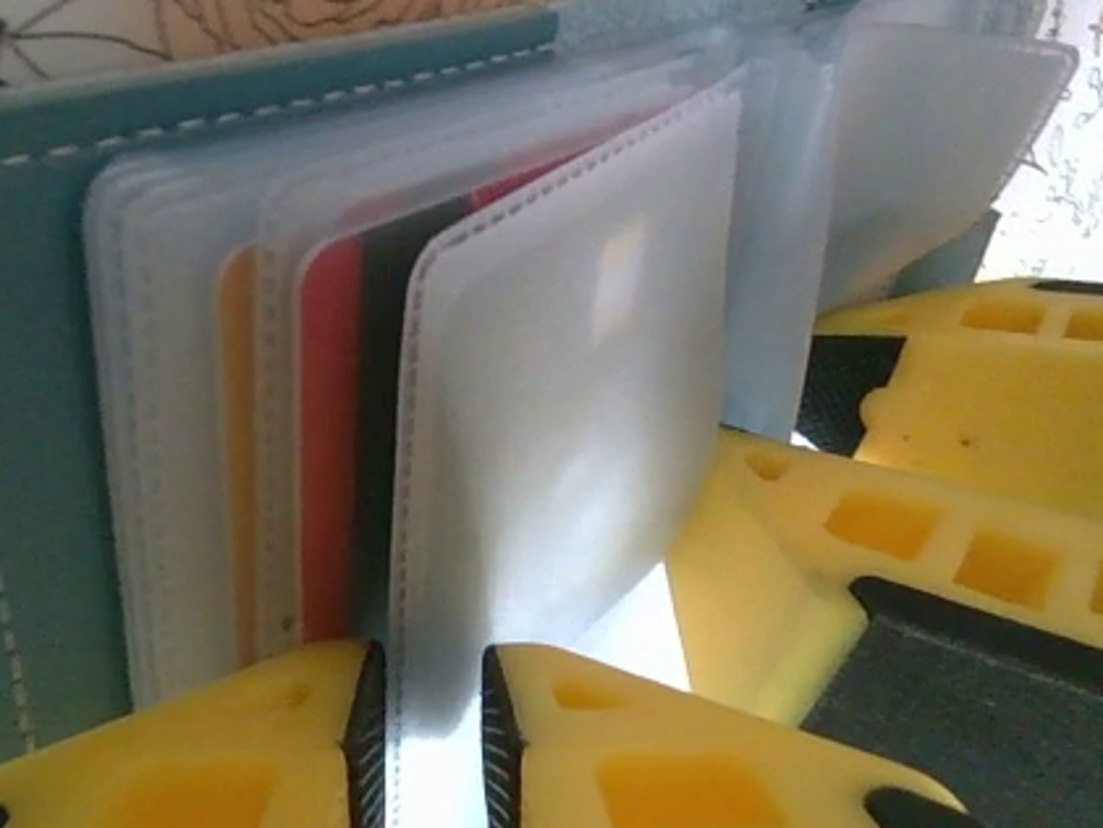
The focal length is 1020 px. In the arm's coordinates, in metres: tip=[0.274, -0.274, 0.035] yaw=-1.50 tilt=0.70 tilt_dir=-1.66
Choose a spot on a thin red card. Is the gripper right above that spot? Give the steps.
Thin red card: at (326, 444)
Where the gripper would land: (419, 669)
Error right in the image ≈ -0.006 m
Error up in the image ≈ 0.027 m
Image right, in the arm's axes = (cos(yaw), sin(yaw)) = (cos(-1.50), sin(-1.50)) = (0.071, -0.997)
Image up, in the arm's axes = (-sin(yaw), cos(yaw)) = (0.997, 0.071)
Move = error right * image right + error up * image up = -0.006 * (0.071, -0.997) + 0.027 * (0.997, 0.071) = (0.026, 0.008) m
New position = tip + move = (0.274, -0.274) + (0.026, 0.008) = (0.300, -0.266) m
Length of the move = sqrt(0.026^2 + 0.008^2) = 0.027 m
Lined up (within 0.02 m)? 0.027 >= 0.02, so no
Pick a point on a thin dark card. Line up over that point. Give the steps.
Thin dark card: at (389, 394)
Where the gripper would land: (419, 669)
Error right in the image ≈ 0.001 m
Error up in the image ≈ 0.029 m
Image right, in the arm's axes = (cos(yaw), sin(yaw)) = (cos(-1.50), sin(-1.50)) = (0.071, -0.997)
Image up, in the arm's axes = (-sin(yaw), cos(yaw)) = (0.997, 0.071)
Move = error right * image right + error up * image up = 0.001 * (0.071, -0.997) + 0.029 * (0.997, 0.071) = (0.029, 0.001) m
New position = tip + move = (0.274, -0.274) + (0.029, 0.001) = (0.303, -0.273) m
Length of the move = sqrt(0.029^2 + 0.001^2) = 0.029 m
Lined up before the move (within 0.02 m)? 0.029 >= 0.02, so no
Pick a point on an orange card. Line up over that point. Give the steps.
Orange card: at (239, 472)
Where the gripper would land: (419, 669)
Error right in the image ≈ -0.012 m
Error up in the image ≈ 0.026 m
Image right, in the arm's axes = (cos(yaw), sin(yaw)) = (cos(-1.50), sin(-1.50)) = (0.071, -0.997)
Image up, in the arm's axes = (-sin(yaw), cos(yaw)) = (0.997, 0.071)
Move = error right * image right + error up * image up = -0.012 * (0.071, -0.997) + 0.026 * (0.997, 0.071) = (0.025, 0.014) m
New position = tip + move = (0.274, -0.274) + (0.025, 0.014) = (0.299, -0.260) m
Length of the move = sqrt(0.025^2 + 0.014^2) = 0.029 m
Lined up before the move (within 0.02 m)? 0.029 >= 0.02, so no
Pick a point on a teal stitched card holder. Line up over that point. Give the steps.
Teal stitched card holder: at (3, 420)
Where the gripper would land: (419, 669)
Error right in the image ≈ -0.027 m
Error up in the image ≈ 0.034 m
Image right, in the arm's axes = (cos(yaw), sin(yaw)) = (cos(-1.50), sin(-1.50)) = (0.071, -0.997)
Image up, in the arm's axes = (-sin(yaw), cos(yaw)) = (0.997, 0.071)
Move = error right * image right + error up * image up = -0.027 * (0.071, -0.997) + 0.034 * (0.997, 0.071) = (0.032, 0.029) m
New position = tip + move = (0.274, -0.274) + (0.032, 0.029) = (0.306, -0.245) m
Length of the move = sqrt(0.032^2 + 0.029^2) = 0.043 m
Lined up before the move (within 0.02 m)? 0.043 >= 0.02, so no
